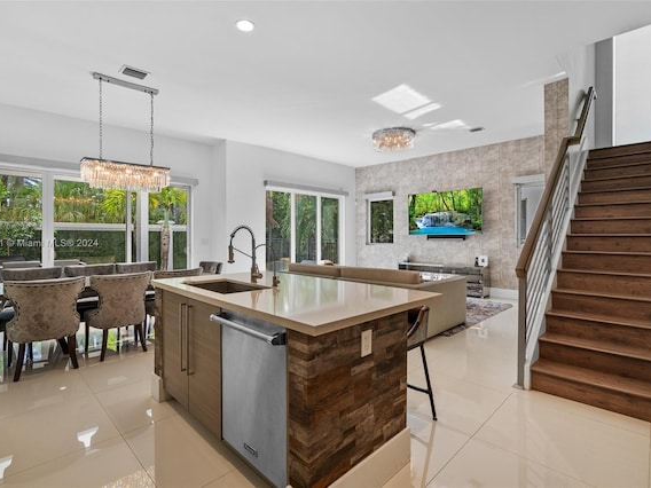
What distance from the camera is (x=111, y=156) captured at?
550 centimetres

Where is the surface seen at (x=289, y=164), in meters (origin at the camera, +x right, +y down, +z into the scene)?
(-0.78, -1.71, 7.60)

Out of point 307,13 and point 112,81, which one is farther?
point 112,81

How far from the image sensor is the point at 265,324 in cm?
165

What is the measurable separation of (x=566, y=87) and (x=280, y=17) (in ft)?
11.0

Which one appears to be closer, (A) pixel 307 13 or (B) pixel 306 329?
(B) pixel 306 329

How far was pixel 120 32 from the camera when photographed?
3.05 meters

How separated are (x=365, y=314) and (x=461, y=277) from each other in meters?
3.64

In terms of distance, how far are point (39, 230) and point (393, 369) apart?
5456 millimetres

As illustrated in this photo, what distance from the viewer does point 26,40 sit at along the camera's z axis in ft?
10.3

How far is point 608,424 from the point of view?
7.63 ft

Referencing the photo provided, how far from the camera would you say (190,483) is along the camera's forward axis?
176 cm

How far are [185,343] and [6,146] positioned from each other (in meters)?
4.51

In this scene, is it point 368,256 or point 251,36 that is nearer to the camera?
point 251,36

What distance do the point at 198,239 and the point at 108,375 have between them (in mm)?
3698

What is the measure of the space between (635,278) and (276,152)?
600 centimetres

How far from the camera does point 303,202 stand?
8.26 meters

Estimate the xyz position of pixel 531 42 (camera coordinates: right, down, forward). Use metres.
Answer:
(1.91, -1.87, 3.35)

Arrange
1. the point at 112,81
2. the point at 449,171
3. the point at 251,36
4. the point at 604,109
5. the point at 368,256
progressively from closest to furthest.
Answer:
the point at 251,36
the point at 112,81
the point at 604,109
the point at 449,171
the point at 368,256

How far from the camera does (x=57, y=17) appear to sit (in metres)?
2.84

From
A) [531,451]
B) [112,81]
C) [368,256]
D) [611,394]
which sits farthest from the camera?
[368,256]

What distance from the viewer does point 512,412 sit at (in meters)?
2.48

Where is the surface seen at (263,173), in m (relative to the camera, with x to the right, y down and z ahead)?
(-1.25, -1.40, 7.03)
